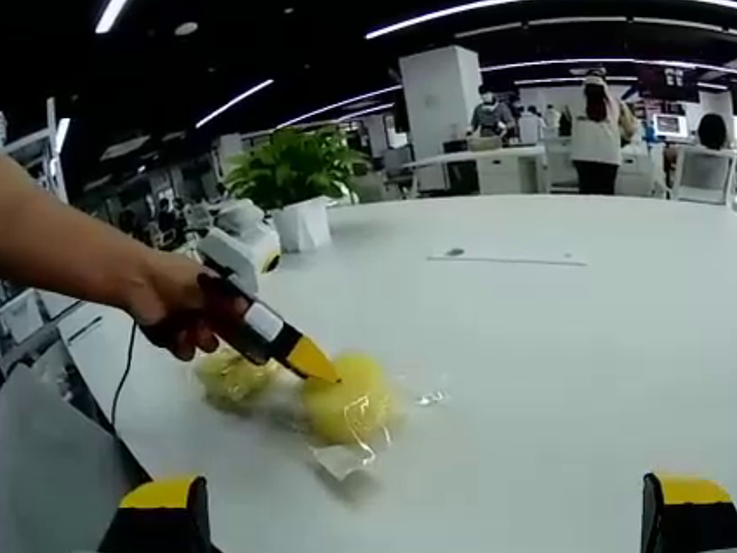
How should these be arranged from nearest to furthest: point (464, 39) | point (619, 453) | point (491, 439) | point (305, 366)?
point (619, 453) < point (491, 439) < point (305, 366) < point (464, 39)

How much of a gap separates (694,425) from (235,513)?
1.232ft

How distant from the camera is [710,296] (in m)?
0.326

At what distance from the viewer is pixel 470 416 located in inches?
11.05

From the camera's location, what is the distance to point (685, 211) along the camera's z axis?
2.190ft

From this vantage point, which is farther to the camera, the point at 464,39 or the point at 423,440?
the point at 464,39

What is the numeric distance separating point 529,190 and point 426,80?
2.992m

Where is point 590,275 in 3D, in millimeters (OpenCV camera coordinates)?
(319, -9, 464)

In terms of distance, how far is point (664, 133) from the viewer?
2151mm

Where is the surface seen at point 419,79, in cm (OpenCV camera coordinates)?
(66.8, -305.1, 501.2)

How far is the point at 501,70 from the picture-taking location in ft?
17.838

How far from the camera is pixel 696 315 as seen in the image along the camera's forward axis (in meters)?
0.302

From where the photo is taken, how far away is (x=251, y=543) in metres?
0.205

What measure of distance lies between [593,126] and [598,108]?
0.464ft

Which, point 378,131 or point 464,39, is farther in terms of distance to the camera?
point 378,131

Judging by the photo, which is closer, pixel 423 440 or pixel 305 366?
pixel 423 440

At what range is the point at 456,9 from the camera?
3.136 metres

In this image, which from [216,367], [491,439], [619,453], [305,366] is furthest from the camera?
[216,367]

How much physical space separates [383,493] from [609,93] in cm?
277.1

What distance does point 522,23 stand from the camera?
3.849m

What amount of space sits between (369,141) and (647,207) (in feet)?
18.584

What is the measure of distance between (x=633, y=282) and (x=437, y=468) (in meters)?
0.387

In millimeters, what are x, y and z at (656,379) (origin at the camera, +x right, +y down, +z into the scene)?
(255, 87, 243)
